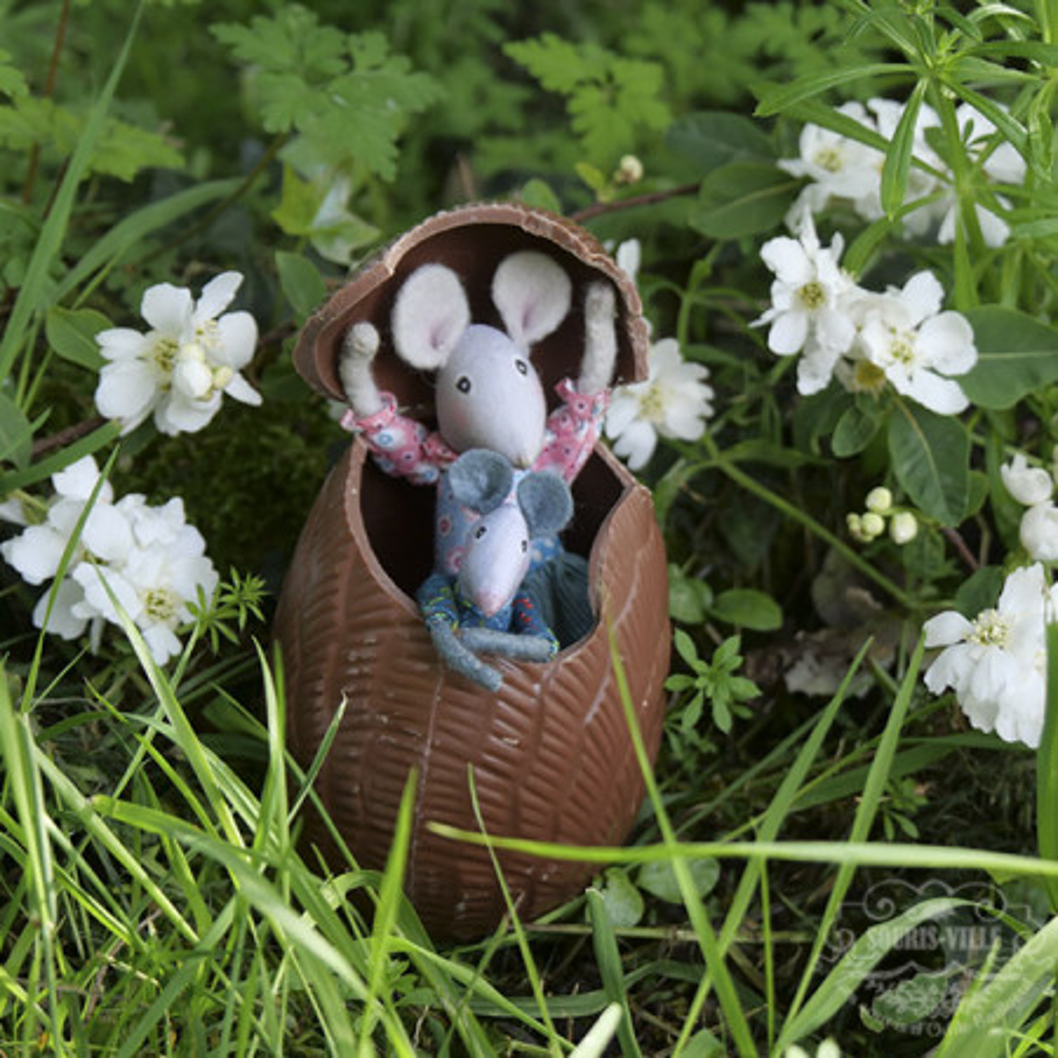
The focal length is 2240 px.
The distance from the plant stem near [805, 520] to the toy mouse pair near [490, 452] is 10 centimeters.
Between the plant stem near [805, 520] and the toy mouse pair, the one more in the foreground is the toy mouse pair.
Out of the white plush mouse and the green leaf near [330, 90], closest to the camera is the white plush mouse.
Relative to the camera, the cracked chocolate egg shell sits at a depth of 44 centimeters.
The cracked chocolate egg shell near [389, 643] and the white plush mouse near [485, 372] sit about 6 centimeters from each other.
The distance between the lens and point [452, 8] is 70 centimeters.
